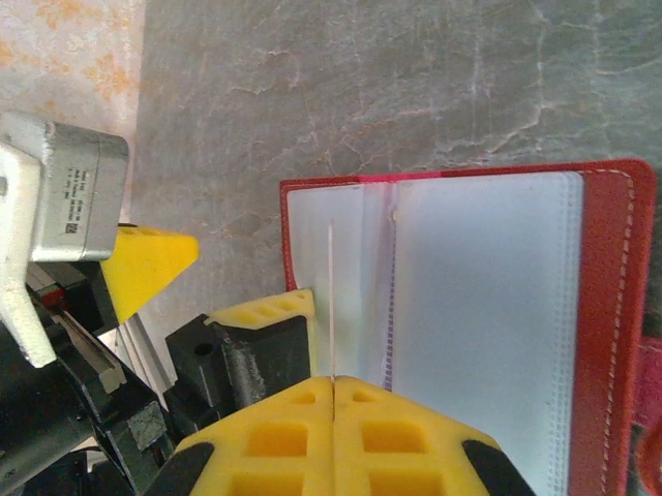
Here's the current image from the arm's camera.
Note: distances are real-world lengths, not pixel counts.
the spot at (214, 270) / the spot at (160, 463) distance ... 17.7 centimetres
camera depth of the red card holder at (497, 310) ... 11.9 centimetres
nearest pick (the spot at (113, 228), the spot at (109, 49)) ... the spot at (113, 228)
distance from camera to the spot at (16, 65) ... 47.8 centimetres
